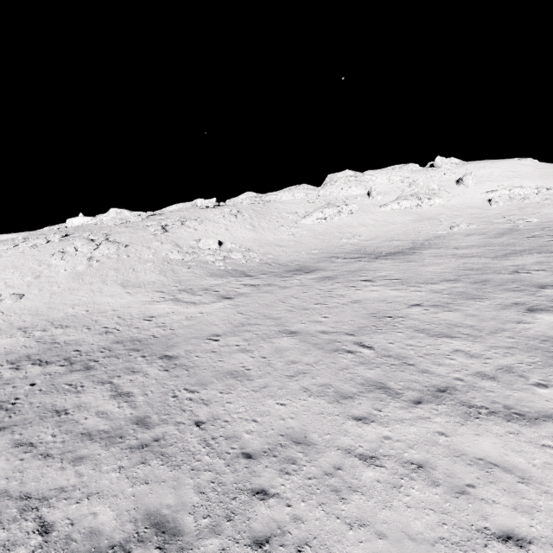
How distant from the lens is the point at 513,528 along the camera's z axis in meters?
6.38

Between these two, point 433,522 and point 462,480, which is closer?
point 433,522

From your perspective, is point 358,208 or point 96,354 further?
point 358,208

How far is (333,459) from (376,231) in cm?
3975

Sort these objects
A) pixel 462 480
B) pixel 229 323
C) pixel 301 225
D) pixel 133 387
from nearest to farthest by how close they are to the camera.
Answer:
pixel 462 480
pixel 133 387
pixel 229 323
pixel 301 225

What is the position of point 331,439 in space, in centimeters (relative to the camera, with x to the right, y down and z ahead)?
(176, 523, 888)

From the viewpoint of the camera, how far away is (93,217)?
4959cm

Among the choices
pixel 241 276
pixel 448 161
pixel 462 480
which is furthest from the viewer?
pixel 448 161

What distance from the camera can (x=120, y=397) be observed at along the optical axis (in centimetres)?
1130

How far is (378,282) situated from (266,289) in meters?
9.09

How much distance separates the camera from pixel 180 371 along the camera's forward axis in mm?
12703

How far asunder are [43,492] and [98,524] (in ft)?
7.17

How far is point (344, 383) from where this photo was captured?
37.1 ft

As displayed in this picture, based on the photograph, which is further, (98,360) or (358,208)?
(358,208)

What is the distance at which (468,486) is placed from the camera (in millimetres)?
7297

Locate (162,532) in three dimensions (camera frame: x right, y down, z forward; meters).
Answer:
(-2.70, 6.08, 6.56)

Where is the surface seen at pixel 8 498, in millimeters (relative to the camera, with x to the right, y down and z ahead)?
(-7266, 6002, 7488)

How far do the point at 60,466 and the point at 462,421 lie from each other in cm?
1285

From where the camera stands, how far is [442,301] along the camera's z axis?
58.0 ft

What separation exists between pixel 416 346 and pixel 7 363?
71.0 ft

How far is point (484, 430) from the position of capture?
8875 millimetres

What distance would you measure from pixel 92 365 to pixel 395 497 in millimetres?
14097

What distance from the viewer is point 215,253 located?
3341 centimetres
